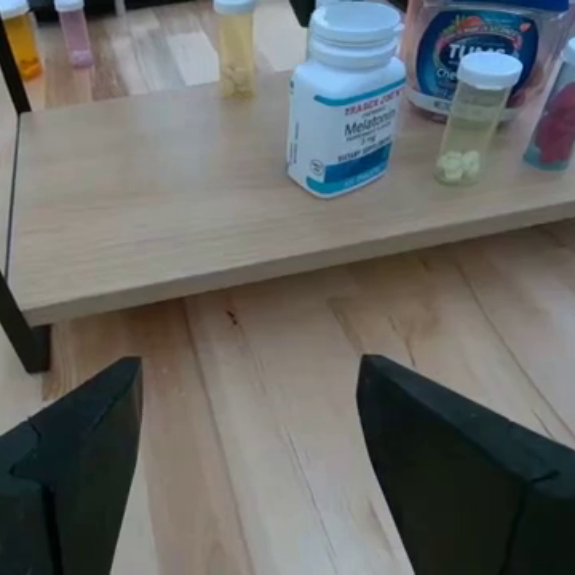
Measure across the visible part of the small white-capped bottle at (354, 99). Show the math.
True size ≈ 5.3 cm
Opposite edges: (292, 96), (400, 102)
Size in the image = sqrt((400 - 292)^2 + (102 - 96)^2) = 108 px
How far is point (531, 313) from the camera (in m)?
0.27
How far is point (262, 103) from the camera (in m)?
0.36
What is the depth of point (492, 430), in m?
0.07
